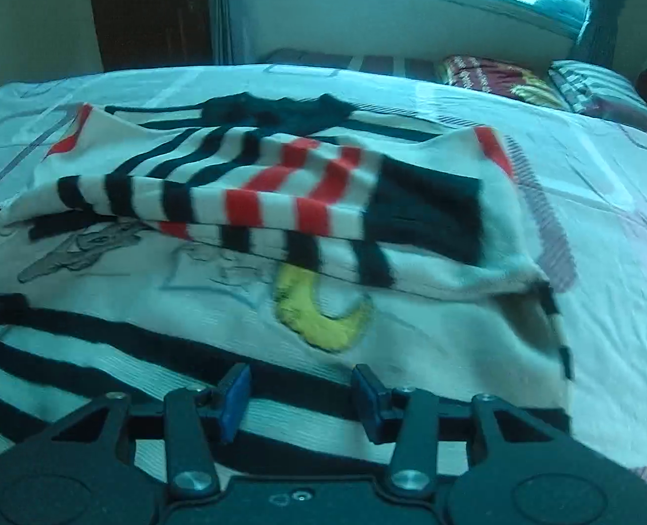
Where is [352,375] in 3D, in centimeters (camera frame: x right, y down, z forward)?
(1.2, 4.7, 14.9)

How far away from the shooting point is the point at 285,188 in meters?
0.237

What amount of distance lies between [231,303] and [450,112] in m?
0.366

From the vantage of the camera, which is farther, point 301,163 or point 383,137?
point 383,137

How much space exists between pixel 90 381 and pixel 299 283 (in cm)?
11.8

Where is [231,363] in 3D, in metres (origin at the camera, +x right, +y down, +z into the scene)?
(-0.042, 0.046, 0.161)

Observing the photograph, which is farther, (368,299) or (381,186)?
(381,186)

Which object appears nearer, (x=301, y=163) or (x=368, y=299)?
(x=368, y=299)

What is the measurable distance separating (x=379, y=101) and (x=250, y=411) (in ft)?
1.249

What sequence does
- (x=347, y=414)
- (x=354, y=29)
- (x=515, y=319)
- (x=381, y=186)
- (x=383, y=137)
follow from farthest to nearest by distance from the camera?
(x=354, y=29), (x=383, y=137), (x=381, y=186), (x=515, y=319), (x=347, y=414)

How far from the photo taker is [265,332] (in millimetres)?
171

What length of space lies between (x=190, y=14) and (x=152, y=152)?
2027 mm

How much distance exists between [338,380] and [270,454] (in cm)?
4.5

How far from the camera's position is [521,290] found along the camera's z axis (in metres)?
0.182

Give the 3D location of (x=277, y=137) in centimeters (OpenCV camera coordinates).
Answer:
(-3.6, -10.0, 27.8)

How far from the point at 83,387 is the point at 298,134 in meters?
0.270

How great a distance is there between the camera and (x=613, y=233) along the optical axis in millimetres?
257

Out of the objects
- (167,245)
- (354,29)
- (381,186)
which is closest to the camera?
(167,245)

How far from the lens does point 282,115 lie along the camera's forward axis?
347mm

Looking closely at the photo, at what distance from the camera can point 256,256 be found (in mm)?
210

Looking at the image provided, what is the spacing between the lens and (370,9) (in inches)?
61.09

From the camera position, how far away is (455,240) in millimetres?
215

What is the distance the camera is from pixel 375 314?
179mm
